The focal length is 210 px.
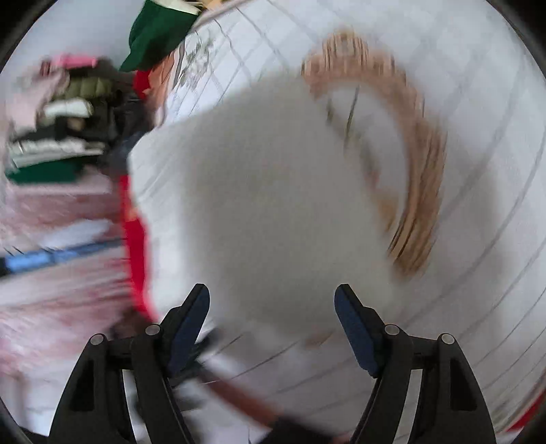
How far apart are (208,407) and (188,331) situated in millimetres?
257

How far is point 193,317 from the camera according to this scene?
82 millimetres

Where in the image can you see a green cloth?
(160, 30)

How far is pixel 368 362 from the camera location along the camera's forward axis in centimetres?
6.0

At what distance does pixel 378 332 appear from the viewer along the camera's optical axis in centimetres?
6.5

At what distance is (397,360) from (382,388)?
0.01 metres

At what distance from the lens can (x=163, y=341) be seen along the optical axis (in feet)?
0.20

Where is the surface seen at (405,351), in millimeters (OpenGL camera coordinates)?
(45, -40, -51)

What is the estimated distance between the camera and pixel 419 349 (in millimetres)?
55

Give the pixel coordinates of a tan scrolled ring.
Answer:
(419, 191)

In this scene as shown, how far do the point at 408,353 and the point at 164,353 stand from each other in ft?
0.28

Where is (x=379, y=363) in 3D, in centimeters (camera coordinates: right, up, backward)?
(3.7, -4.5, -5.5)

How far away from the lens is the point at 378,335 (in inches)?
2.48

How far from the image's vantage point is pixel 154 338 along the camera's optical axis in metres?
0.06

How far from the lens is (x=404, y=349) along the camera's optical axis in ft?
0.17
